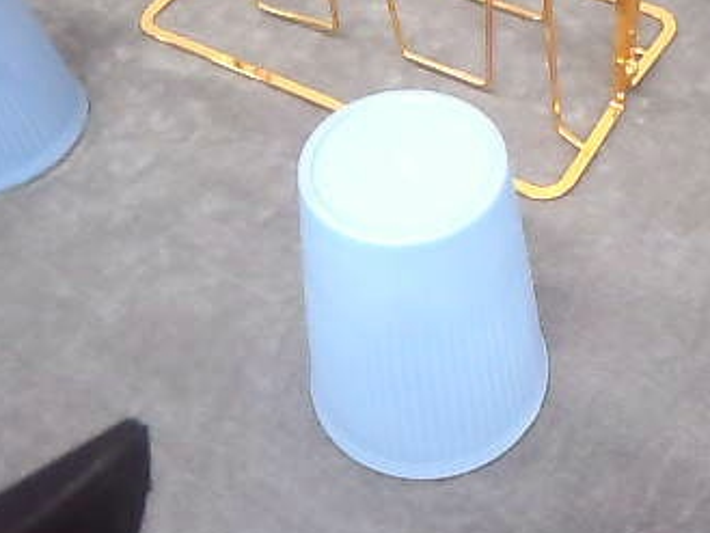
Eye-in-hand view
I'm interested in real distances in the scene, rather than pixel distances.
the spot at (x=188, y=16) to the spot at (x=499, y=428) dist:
26.9 cm
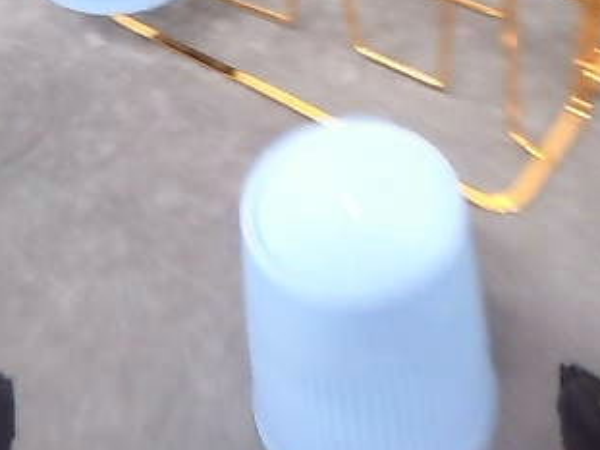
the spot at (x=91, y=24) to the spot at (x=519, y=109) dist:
21.1 cm
